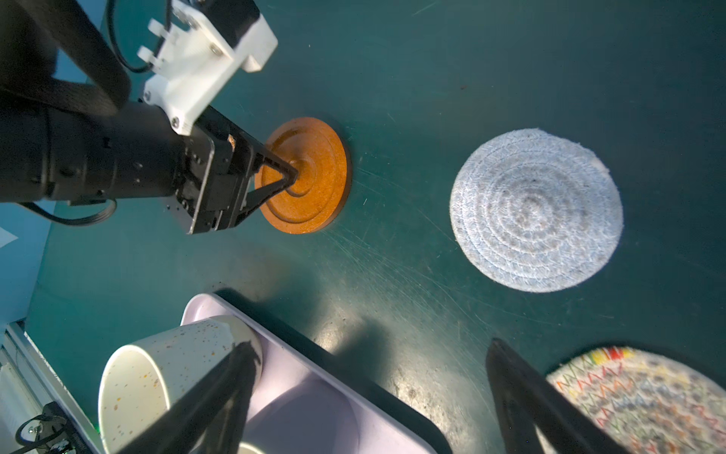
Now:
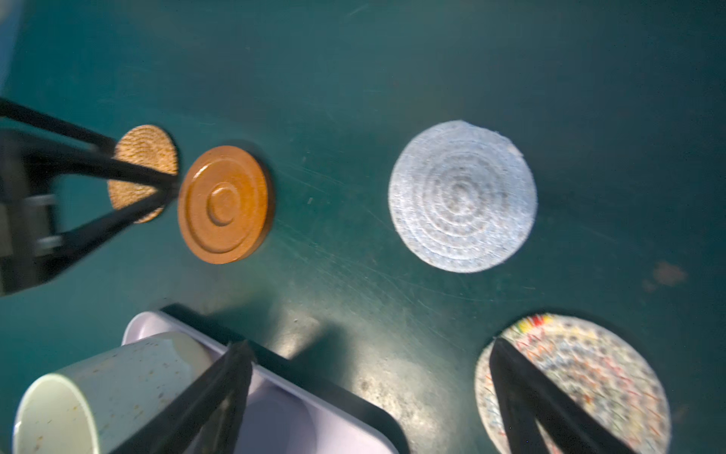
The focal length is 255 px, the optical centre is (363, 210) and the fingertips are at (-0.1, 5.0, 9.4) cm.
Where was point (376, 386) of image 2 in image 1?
[424, 395]
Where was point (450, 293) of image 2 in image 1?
[512, 311]
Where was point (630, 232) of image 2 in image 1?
out of view
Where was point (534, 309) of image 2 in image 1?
[610, 340]
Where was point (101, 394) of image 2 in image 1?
[173, 368]
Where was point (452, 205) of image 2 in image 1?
[521, 219]
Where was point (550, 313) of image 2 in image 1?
[631, 347]
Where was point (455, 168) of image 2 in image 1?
[527, 179]
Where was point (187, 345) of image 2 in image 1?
[242, 331]
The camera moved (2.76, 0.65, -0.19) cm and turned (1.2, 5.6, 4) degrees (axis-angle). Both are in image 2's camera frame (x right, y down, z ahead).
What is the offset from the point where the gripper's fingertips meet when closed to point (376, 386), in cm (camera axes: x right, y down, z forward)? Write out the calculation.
In image 1: (424, 395)
Lens distortion: small
Without the rotation = (424, 395) rotated by (-1.2, -5.6, -4) degrees = (412, 395)
Disparity in x = 412 - 376 = 36 px
Pixels from centre = 412 - 363 = 49 px
Depth = (focal length * move right - pixels from centre * move ahead) / disparity = (255 * 2.76 - 49 * (-0.19)) / 36 = (703.8 - (-9.31)) / 36 = 713.11 / 36 = 19.8 cm
Right of the camera: about 1.0 cm
Down from the camera: about 12.8 cm
From the fingertips = (right, down, depth) - fingertips = (1.0, 12.8, 19.8) - (-0.1, 5.0, 9.4) = (1.1, 7.8, 10.4) cm
Would the fingertips close on that exact spot? no
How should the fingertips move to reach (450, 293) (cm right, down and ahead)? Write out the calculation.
In image 1: (512, 311)
Lens distortion: small
Without the rotation = (512, 311) rotated by (-1.2, -5.6, -4) degrees = (488, 302)
Disparity in x = 488 - 450 = 38 px
Pixels from centre = 488 - 363 = 125 px
Depth = (focal length * move right - pixels from centre * move ahead) / disparity = (255 * 2.76 - 125 * (-0.19)) / 38 = (703.8 - (-23.75)) / 38 = 727.55 / 38 = 19.1 cm
Right of the camera: about 6.6 cm
Down from the camera: about 5.9 cm
From the fingertips = (right, down, depth) - fingertips = (6.6, 5.9, 19.1) - (-0.1, 5.0, 9.4) = (6.7, 0.9, 9.7) cm
Would the fingertips close on that exact spot? no
